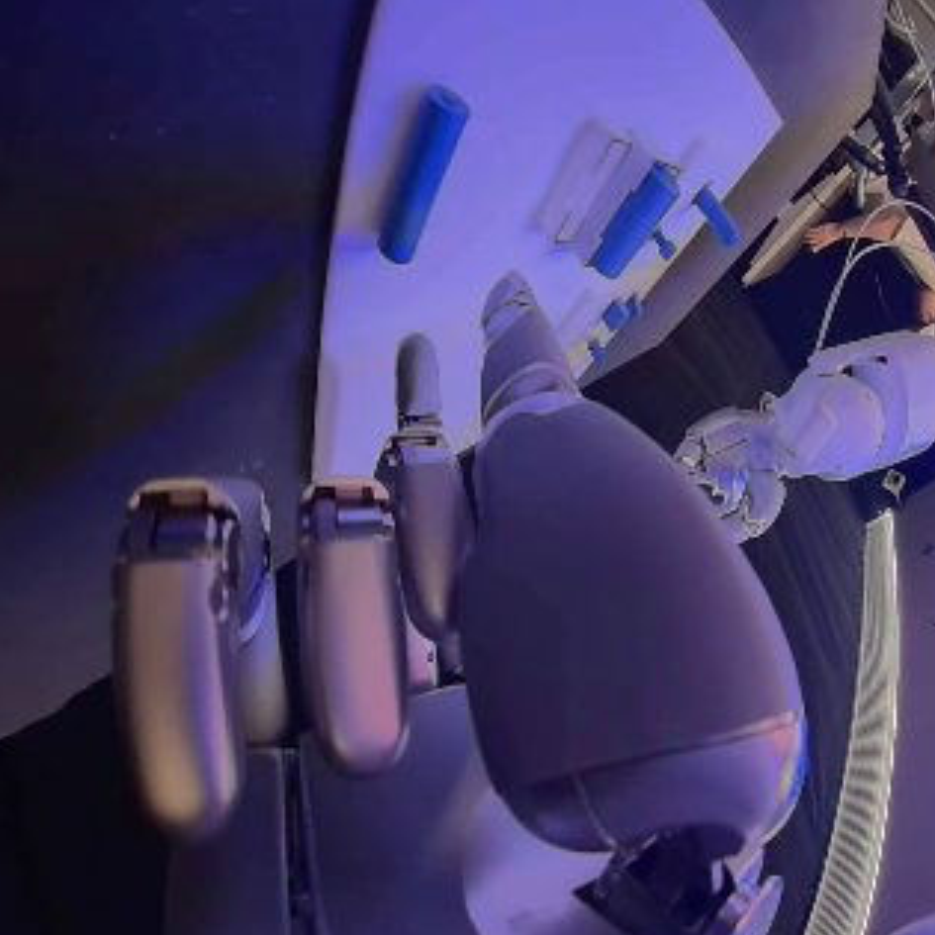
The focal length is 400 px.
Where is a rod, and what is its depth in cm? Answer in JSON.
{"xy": [420, 173], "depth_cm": 10.7}
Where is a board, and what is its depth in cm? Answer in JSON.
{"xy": [514, 34], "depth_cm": 9.9}
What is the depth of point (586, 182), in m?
0.169
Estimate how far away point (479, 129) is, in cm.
12.4
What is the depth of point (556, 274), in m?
0.252
